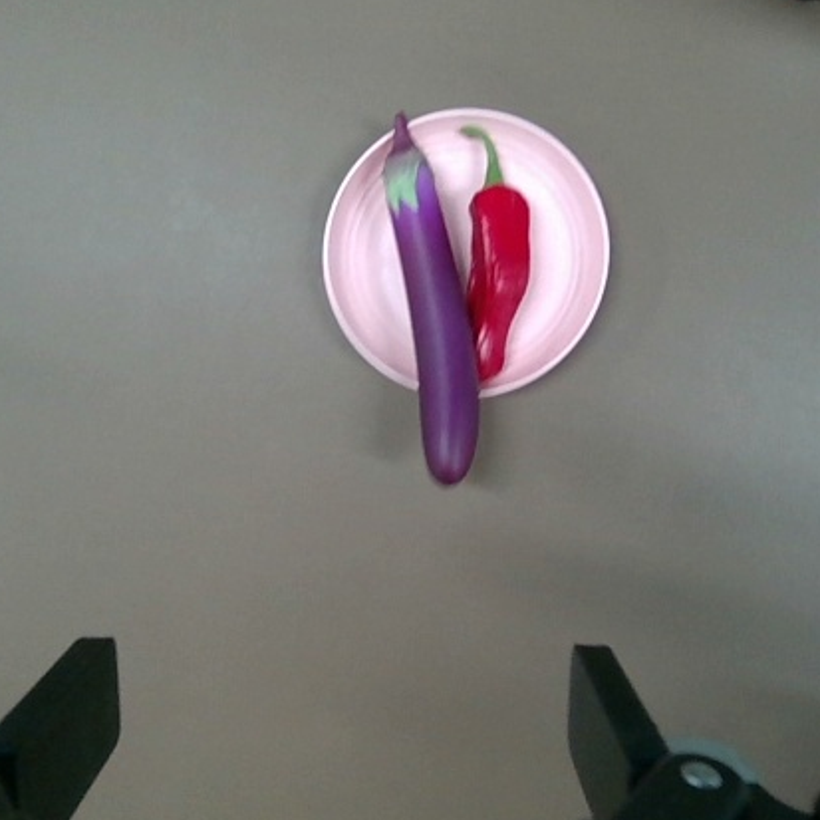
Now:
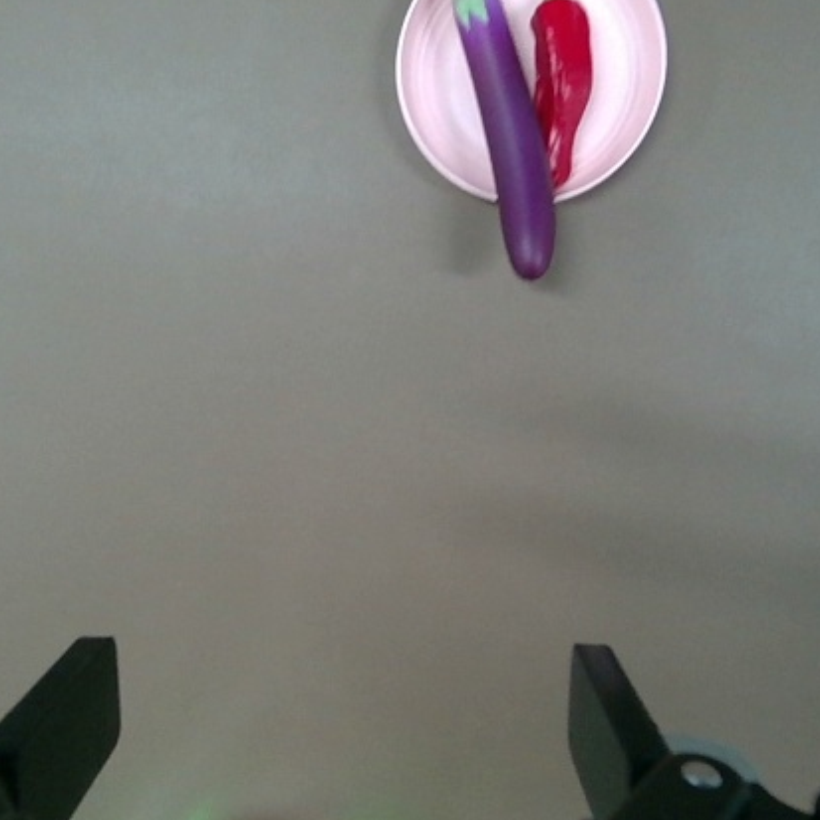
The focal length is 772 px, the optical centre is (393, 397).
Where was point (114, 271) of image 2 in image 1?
[14, 426]
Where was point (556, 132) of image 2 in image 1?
[487, 326]
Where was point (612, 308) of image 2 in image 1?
[544, 510]
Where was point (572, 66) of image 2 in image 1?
[507, 259]
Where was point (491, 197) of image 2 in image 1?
[414, 388]
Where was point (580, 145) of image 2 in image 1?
[515, 337]
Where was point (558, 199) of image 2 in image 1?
[489, 394]
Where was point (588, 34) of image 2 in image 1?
[528, 225]
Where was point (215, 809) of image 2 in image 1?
out of view
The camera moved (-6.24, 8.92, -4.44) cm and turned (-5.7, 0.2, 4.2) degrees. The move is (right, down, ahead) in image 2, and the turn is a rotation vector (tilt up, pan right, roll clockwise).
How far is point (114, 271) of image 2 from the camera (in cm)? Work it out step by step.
Match in image 1: (14, 426)
Lens distortion: small
With the camera's turn undone = (14, 426) rotated by (5.7, -0.2, -4.2) degrees = (11, 377)
Disparity in y = 377 - 271 = 106 px
Pixels from centre = 377 - 397 = -20 px
Depth = (focal length * move down - pixels from centre * move ahead) / disparity = (772 * 8.92 - (-20) * (-4.44)) / 106 = (6886.24 - 88.8) / 106 = 6797.44 / 106 = 64.1 cm
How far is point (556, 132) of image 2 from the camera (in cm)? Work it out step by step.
Match in image 1: (487, 326)
Lens distortion: small
With the camera's turn undone = (487, 326) rotated by (5.7, -0.2, -4.2) degrees = (477, 241)
Disparity in y = 241 - 132 = 109 px
Pixels from centre = 241 - 397 = -156 px
Depth = (focal length * move down - pixels from centre * move ahead) / disparity = (772 * 8.92 - (-156) * (-4.44)) / 109 = (6886.24 - 692.64) / 109 = 6193.6 / 109 = 56.8 cm
